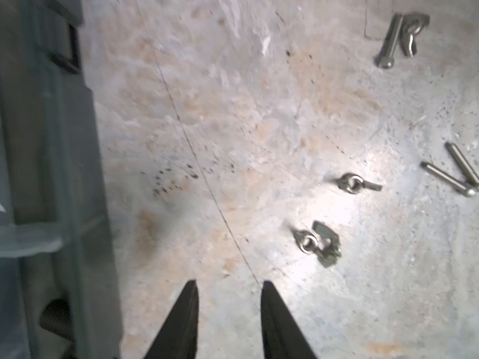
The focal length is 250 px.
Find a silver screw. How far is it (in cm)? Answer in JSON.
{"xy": [466, 189], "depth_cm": 17.4}
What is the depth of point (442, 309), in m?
0.180
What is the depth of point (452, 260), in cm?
17.8
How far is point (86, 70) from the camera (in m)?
0.164
